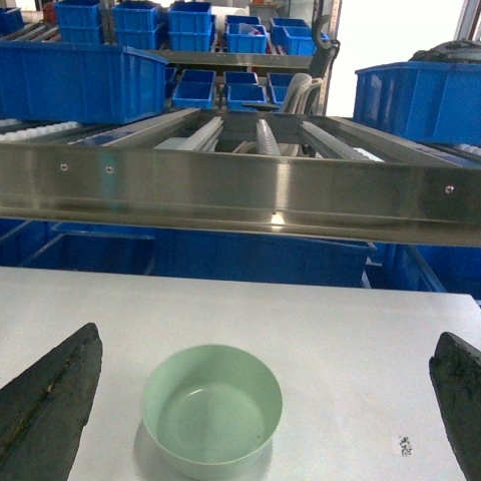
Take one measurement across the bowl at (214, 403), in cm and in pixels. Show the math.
Actual size: about 11.8 cm
Opposite edges: (163, 449), (262, 362)
Size in the image = sqrt((262 - 163)^2 + (449 - 362)^2) = 132 px
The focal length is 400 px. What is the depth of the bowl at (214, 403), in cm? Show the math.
Depth = focal length * actual size / size in the image = 400 * 11.8 / 132 = 35.8 cm
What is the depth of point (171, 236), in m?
0.83
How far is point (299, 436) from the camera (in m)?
0.36
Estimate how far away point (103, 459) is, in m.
0.33
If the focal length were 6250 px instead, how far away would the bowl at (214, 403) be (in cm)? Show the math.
Depth = focal length * actual size / size in the image = 6250 * 11.8 / 132 = 558.7 cm
